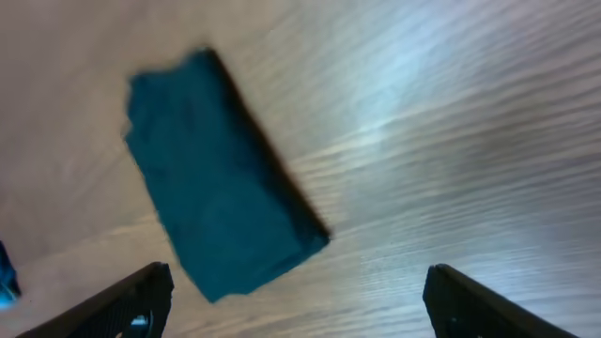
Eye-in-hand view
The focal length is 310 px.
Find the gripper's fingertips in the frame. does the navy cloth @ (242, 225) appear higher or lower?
Higher
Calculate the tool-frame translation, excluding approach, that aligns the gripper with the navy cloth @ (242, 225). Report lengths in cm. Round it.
6 centimetres left, then 10 centimetres down
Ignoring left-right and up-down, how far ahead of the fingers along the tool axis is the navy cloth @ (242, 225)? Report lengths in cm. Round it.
Roughly 18 centimetres
